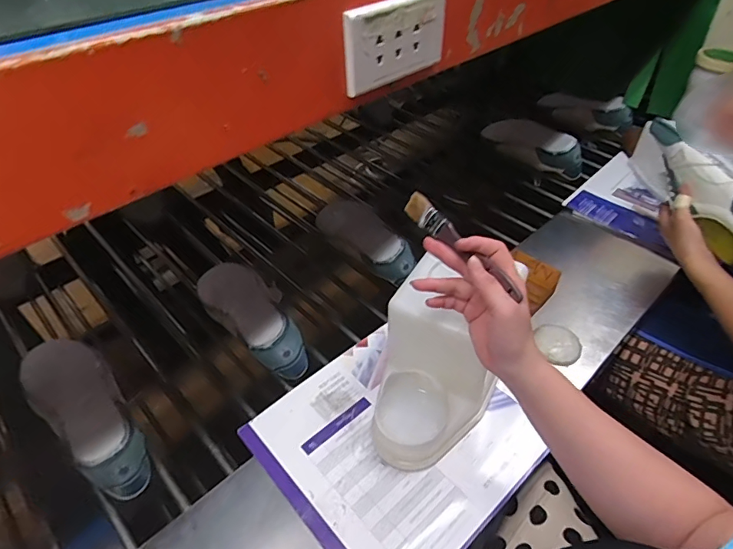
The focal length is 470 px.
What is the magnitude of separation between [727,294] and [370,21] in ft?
1.915

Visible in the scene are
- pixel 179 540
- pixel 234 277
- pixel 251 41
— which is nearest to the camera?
pixel 251 41

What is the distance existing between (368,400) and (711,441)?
0.484 metres

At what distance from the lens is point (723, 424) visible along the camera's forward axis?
2.036 ft

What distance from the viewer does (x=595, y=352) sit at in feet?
2.179

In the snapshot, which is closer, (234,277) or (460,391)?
(460,391)

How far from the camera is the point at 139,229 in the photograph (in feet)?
3.247

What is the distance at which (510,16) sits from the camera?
0.541m

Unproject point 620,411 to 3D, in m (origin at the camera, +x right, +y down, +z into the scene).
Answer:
(0.448, 0.242, 0.798)

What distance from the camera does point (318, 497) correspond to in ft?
1.781

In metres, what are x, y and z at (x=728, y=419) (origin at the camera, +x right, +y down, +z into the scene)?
(0.503, 0.202, 0.619)

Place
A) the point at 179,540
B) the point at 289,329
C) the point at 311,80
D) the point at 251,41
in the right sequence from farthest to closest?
1. the point at 289,329
2. the point at 179,540
3. the point at 311,80
4. the point at 251,41

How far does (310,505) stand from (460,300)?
29.0 centimetres

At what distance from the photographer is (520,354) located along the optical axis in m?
0.430

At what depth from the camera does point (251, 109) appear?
0.369m

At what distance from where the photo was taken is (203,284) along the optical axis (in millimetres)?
788

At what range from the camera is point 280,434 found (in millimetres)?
606

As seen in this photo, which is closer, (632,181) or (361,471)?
(361,471)

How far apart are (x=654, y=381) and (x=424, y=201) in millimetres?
494

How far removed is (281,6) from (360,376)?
46.6 cm

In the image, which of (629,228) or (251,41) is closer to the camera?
(251,41)

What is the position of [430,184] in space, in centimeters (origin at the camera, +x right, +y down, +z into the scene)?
(18.5, -25.7, 132.4)

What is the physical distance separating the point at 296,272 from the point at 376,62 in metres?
0.833
